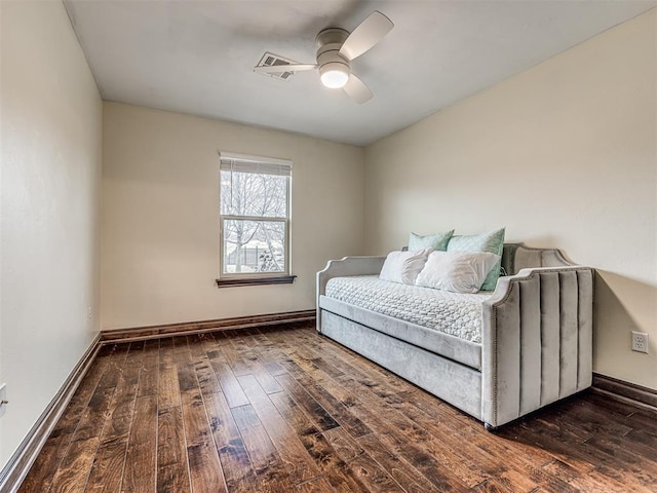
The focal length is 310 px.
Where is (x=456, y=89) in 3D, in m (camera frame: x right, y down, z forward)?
(1.14, -1.40, 2.80)

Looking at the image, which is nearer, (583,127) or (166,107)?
(583,127)

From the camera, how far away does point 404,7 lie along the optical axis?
1.83 meters

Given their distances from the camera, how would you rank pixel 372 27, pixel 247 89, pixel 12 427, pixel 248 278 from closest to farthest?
pixel 12 427 < pixel 372 27 < pixel 247 89 < pixel 248 278

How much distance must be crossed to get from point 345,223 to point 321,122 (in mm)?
1371

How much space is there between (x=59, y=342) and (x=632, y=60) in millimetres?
3794

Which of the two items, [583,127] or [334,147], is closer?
[583,127]

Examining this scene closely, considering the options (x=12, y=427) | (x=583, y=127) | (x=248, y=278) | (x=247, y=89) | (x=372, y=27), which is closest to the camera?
(x=12, y=427)

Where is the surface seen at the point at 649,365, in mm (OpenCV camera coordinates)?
(1887, 698, 1851)

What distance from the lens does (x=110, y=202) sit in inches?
122

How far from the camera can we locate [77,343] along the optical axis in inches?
86.4

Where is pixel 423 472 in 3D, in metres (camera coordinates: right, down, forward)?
(0.39, 0.93, 1.29)

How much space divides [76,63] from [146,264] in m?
1.81

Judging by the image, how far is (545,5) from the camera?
5.94 ft

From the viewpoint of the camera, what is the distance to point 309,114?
3.38m

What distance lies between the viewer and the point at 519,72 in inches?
98.3

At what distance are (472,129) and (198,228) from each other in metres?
2.96

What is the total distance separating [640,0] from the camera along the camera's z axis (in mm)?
1771

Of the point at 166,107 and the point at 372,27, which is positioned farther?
the point at 166,107

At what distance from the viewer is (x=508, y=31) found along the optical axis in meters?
2.03

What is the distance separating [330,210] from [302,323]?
1.52 meters

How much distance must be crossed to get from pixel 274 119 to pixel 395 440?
323 centimetres

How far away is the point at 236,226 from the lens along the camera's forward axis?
371cm
